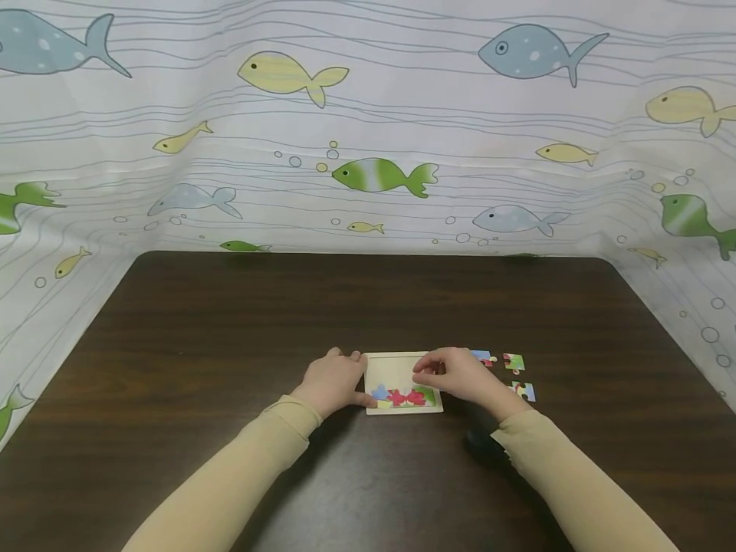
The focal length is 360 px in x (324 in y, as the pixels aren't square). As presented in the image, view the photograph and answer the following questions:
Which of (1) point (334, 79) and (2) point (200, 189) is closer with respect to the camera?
(1) point (334, 79)

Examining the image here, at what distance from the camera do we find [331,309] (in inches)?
25.45

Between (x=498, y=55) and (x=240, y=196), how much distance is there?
0.460 m

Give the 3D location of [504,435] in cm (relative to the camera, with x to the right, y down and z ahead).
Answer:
(15.9, 20.6, 41.6)

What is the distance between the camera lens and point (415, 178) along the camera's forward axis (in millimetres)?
600

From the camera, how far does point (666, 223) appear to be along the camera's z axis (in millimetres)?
614

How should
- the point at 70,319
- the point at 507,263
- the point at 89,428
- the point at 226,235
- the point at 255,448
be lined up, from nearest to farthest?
the point at 255,448, the point at 89,428, the point at 70,319, the point at 226,235, the point at 507,263

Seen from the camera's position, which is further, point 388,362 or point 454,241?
point 454,241

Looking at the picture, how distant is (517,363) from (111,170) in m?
0.691

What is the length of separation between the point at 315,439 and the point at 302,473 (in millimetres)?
46

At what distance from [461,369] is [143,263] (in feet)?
2.117

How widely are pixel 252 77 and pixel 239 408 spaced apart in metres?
0.505

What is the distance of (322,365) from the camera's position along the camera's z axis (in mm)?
464

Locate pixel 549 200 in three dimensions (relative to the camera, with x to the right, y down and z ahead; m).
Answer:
(0.318, -0.147, 0.622)

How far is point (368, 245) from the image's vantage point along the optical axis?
2.361ft

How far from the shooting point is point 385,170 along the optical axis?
0.588 metres

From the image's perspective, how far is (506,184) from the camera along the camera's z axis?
608mm

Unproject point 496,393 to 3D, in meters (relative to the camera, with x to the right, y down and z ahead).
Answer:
(0.157, 0.159, 0.434)

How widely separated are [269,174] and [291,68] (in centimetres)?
18.1

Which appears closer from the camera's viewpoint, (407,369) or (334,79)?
(334,79)

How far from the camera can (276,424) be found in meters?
0.382

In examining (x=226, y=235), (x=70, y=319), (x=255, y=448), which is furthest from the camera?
(x=226, y=235)

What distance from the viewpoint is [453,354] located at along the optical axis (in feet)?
1.602
